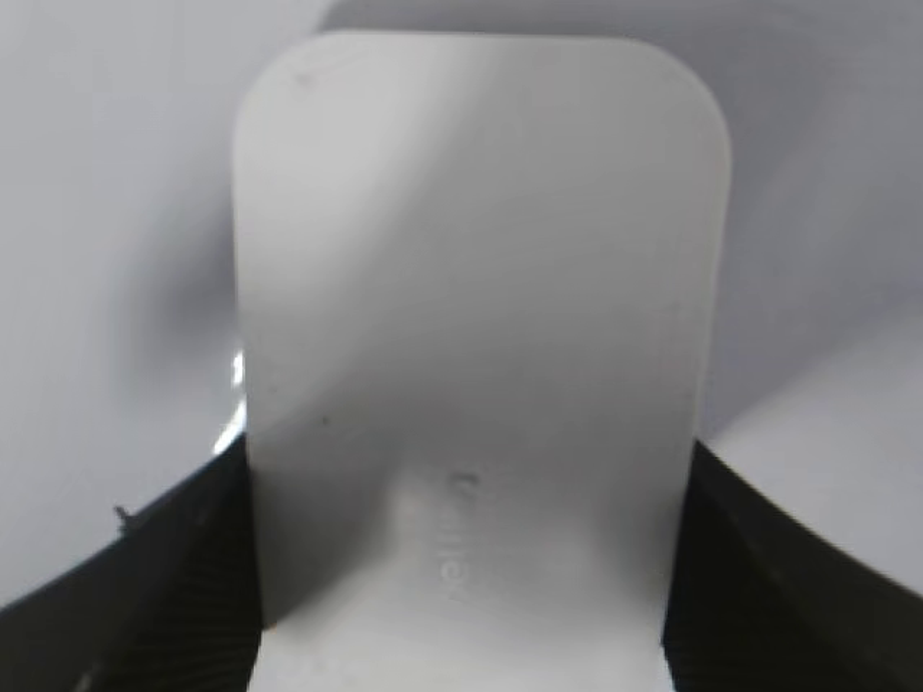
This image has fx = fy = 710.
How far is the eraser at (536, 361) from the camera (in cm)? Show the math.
True size ≈ 6.0 cm
Endpoints: (244, 361), (705, 361)
Apparent size = 705 - 244 = 461 px
Depth = focal length · true size / apparent size = 710 · 6.0 / 461 = 9.2 cm
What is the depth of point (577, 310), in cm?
9.0
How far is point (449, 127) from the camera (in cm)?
8.6
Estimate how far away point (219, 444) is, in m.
0.145
